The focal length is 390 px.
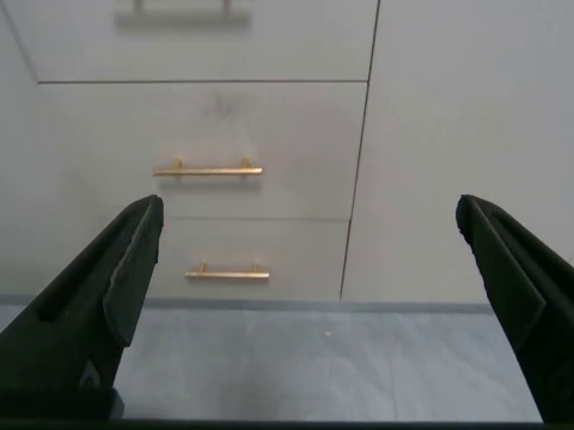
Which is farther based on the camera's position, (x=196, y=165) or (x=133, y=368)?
(x=133, y=368)

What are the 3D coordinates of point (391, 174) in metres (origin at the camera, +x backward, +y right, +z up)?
(-0.592, 0.158, 0.061)

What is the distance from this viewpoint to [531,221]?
65.2cm

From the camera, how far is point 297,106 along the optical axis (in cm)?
50.9

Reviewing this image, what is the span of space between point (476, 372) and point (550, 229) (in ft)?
0.97

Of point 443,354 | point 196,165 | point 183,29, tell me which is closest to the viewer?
point 183,29

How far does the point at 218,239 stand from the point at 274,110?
27.9 cm

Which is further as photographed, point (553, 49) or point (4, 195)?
point (4, 195)

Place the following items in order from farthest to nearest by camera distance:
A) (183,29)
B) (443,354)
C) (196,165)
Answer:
(443,354)
(196,165)
(183,29)

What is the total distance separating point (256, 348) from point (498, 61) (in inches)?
25.05

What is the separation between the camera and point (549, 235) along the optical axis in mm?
675

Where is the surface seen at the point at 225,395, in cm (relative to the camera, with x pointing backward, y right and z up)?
(-72.8, -11.5, -33.8)

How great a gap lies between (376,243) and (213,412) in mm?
428

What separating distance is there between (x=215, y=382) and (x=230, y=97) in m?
0.54

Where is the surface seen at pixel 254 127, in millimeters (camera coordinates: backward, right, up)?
(-531, -45, 120)

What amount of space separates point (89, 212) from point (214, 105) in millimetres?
308

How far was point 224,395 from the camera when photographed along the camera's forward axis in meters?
0.73

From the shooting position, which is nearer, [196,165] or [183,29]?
[183,29]

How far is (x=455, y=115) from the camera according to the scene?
0.52 m

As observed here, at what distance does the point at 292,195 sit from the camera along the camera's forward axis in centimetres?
62.2

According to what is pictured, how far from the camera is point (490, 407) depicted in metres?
0.70

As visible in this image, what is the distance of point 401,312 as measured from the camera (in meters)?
0.82

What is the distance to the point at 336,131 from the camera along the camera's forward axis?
1.765ft
